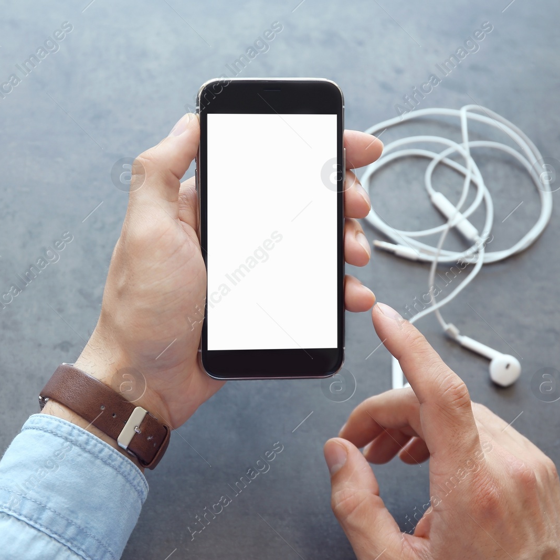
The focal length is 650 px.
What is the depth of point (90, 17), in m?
0.379
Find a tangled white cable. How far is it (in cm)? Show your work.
Position in the image: (460, 218)
Opposite edges: (457, 110), (500, 384)
Span in the image = sqrt((500 - 457)^2 + (384 - 110)^2) = 277 px
True span ≈ 15.1 cm
Depth = focal length * true span / span in the image = 650 * 15.1 / 277 = 35.4 cm
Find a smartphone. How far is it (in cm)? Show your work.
Position in the image: (271, 226)
Opposite edges: (271, 78), (274, 378)
Span in the image = sqrt((274 - 271)^2 + (378 - 78)^2) = 300 px
True span ≈ 13.4 cm
Depth = focal length * true span / span in the image = 650 * 13.4 / 300 = 29.0 cm
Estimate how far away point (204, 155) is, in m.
0.285
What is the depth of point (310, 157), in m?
0.288
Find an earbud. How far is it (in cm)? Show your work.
Position in the image: (497, 359)
Opposite edges: (460, 334), (517, 379)
Span in the image = sqrt((517 - 460)^2 + (379 - 334)^2) = 73 px
True span ≈ 3.7 cm
Depth = focal length * true span / span in the image = 650 * 3.7 / 73 = 32.9 cm
